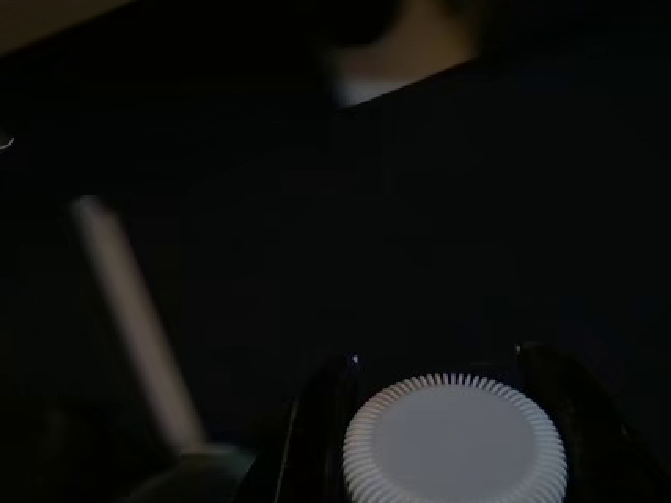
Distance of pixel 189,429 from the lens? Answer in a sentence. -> The depth is 59.8 cm.
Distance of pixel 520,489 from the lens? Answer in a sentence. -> The depth is 6.8 cm.
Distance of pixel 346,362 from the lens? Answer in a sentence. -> The depth is 10.3 cm.
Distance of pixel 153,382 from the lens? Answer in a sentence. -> The depth is 61.0 cm.
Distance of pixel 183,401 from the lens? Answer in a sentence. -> The depth is 60.3 cm.
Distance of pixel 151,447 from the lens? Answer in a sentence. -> The depth is 60.1 cm.
